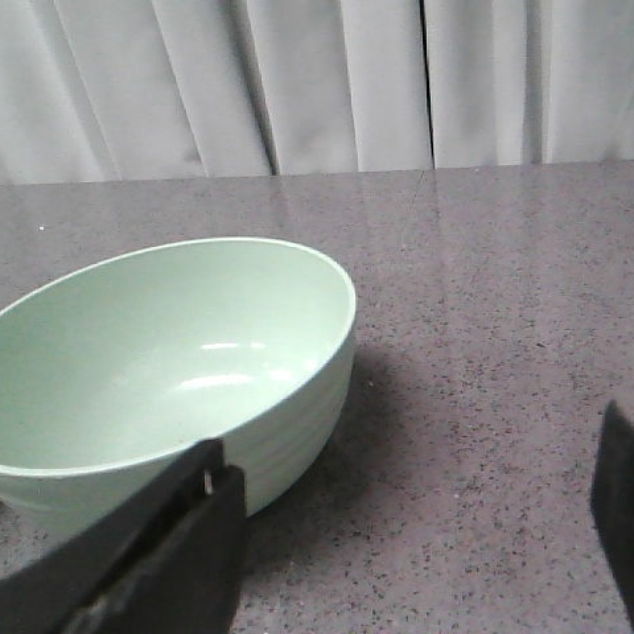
* **end effector tip to the bowl at x=156, y=355 distance:** 33 cm
